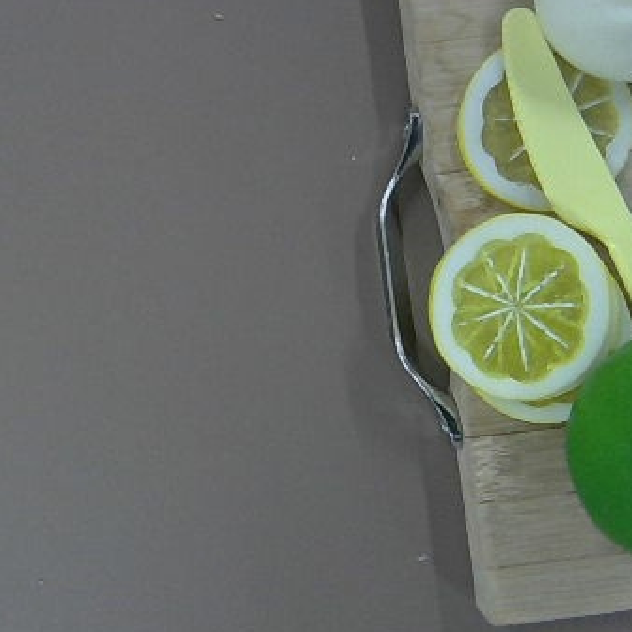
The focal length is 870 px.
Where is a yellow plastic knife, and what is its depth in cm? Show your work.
Position in the image: (576, 179)
Edge pixels: (552, 203), (610, 172)
Size in the image = sqrt((610 - 552)^2 + (203 - 172)^2) = 66 px
True size: about 2.1 cm
Distance = focal length * true size / size in the image = 870 * 2.1 / 66 = 27.7 cm
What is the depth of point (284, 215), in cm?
30.7
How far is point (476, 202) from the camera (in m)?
0.291
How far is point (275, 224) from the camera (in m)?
0.307
